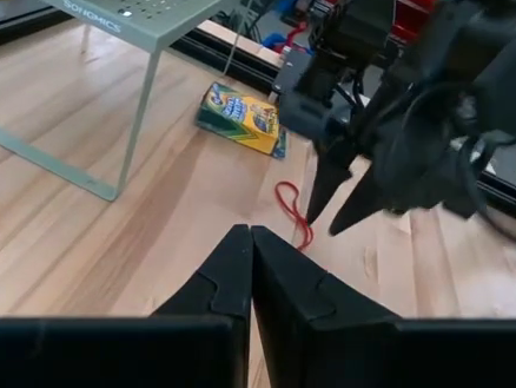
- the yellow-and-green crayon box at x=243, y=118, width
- It's about 100 millimetres across.
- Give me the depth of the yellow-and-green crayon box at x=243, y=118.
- That's 462 millimetres.
